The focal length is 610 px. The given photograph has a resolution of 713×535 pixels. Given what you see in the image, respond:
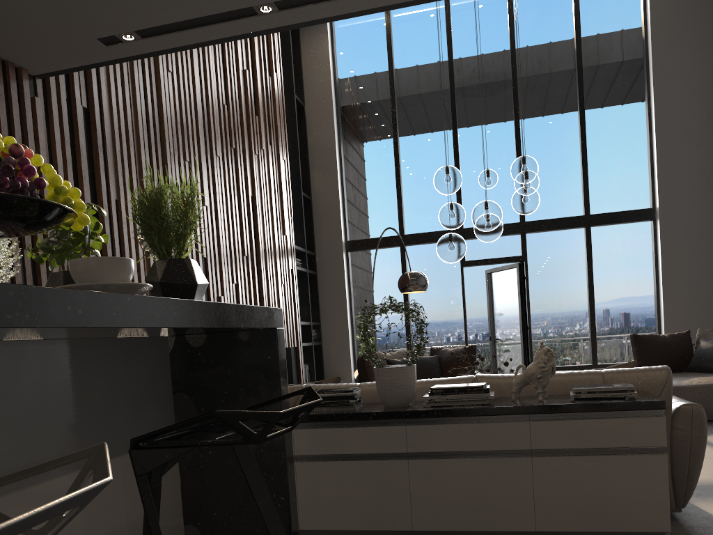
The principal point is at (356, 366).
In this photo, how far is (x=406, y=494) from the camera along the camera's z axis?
9.69 feet

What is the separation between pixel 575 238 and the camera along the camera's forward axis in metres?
8.48

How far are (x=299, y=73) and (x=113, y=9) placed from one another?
6.66 meters

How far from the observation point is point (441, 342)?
899cm

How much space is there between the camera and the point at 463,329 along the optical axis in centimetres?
891

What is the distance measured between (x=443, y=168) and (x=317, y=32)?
204 inches

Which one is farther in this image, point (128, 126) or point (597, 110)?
point (597, 110)

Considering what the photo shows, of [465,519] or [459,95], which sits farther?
[459,95]

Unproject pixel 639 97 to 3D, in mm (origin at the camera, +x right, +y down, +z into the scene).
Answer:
(3801, -3609, 8184)

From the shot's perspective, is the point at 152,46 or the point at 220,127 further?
the point at 220,127

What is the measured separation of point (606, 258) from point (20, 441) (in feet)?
28.0

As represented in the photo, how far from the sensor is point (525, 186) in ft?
15.2

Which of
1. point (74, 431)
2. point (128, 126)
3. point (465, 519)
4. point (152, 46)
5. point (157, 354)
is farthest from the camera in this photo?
point (128, 126)

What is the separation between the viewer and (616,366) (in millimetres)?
3316

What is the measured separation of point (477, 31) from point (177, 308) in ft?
29.9

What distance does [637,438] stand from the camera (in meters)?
2.70

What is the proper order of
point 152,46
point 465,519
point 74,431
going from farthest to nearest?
point 152,46 → point 465,519 → point 74,431

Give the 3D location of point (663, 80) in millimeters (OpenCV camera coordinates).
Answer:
(3958, -3693, 7864)

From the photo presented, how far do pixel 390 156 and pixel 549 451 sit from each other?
7124mm

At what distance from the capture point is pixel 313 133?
8962 millimetres

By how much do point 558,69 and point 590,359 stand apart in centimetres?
403

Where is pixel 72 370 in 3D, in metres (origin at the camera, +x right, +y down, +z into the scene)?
(-0.56, 0.01, 1.21)

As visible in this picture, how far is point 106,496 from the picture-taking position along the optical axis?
1.29 meters
